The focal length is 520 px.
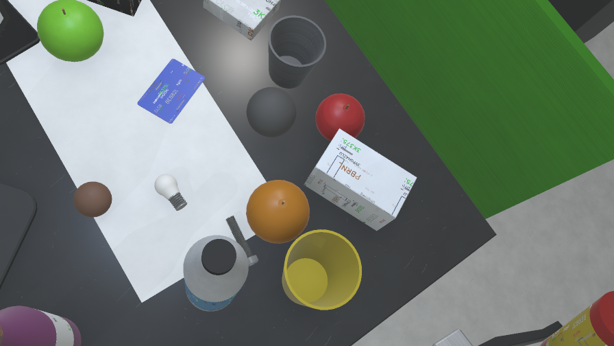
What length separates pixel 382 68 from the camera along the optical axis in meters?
1.168

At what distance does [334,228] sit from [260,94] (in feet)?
0.666

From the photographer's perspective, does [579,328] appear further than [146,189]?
No

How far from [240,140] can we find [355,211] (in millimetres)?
184

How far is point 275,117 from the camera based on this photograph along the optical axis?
665mm

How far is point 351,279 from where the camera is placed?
59.6 cm

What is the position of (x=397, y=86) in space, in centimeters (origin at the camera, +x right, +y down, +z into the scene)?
(20.0, -19.2, 115.3)

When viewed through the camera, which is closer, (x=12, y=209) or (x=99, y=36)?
(x=12, y=209)

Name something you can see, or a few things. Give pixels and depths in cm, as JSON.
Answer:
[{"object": "cup", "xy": [294, 49], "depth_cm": 75.0}, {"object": "ball", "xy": [271, 112], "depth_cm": 66.3}, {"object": "box", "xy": [360, 181], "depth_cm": 64.5}, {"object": "bulb", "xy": [170, 191], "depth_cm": 64.3}]

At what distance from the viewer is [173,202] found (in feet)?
2.119

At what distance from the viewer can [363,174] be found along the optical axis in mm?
649

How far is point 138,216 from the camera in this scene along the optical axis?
648mm

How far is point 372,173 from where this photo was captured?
0.652 metres

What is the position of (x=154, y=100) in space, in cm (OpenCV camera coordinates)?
(-20.6, -9.8, 70.1)

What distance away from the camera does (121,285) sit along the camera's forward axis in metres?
0.619

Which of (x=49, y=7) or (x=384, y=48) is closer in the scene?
(x=49, y=7)

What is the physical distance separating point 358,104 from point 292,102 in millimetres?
89

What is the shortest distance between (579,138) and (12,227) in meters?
0.806
